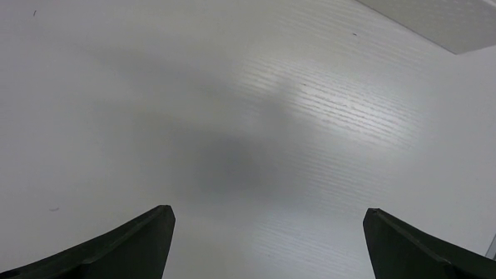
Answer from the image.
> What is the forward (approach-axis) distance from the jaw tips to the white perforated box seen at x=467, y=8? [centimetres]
14.1
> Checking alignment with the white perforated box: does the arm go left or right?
right
